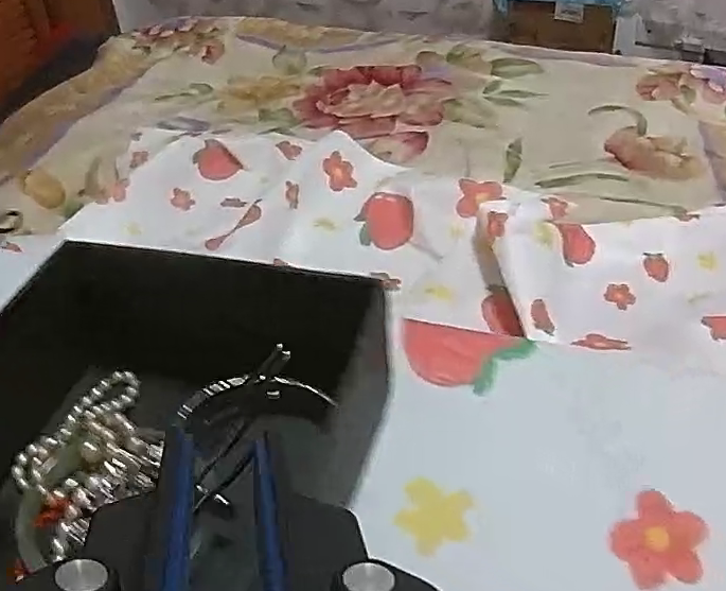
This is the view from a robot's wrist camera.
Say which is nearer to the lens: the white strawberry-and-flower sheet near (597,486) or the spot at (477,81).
white strawberry-and-flower sheet near (597,486)

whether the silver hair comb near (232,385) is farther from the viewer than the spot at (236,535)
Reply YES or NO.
YES

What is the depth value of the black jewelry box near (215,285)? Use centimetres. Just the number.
21.9

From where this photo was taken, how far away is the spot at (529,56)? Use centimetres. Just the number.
113.9

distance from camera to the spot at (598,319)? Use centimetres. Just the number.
61.2

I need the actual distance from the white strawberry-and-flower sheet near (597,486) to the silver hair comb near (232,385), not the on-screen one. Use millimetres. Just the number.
132

